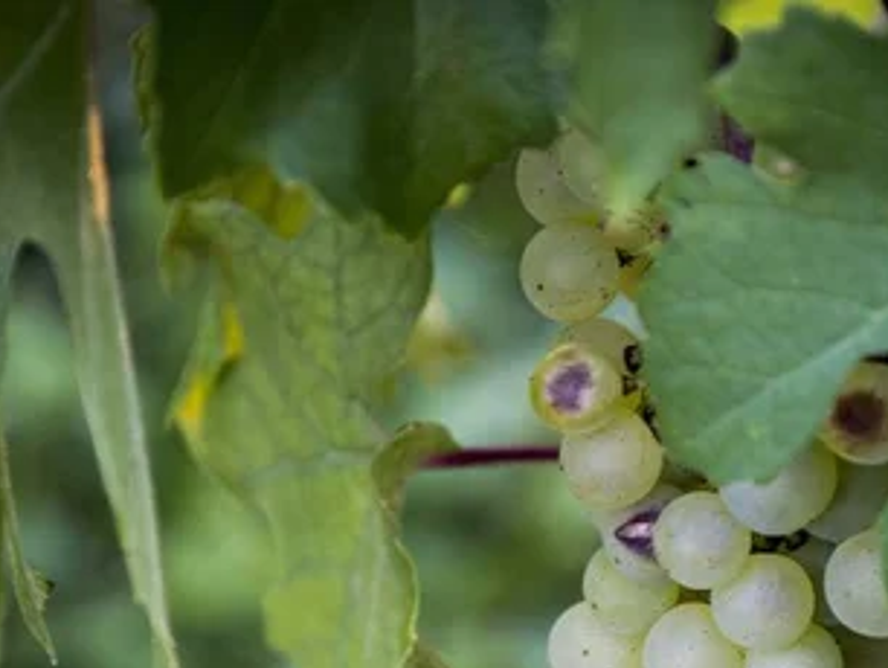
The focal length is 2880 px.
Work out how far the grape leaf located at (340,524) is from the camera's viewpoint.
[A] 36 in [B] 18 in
B

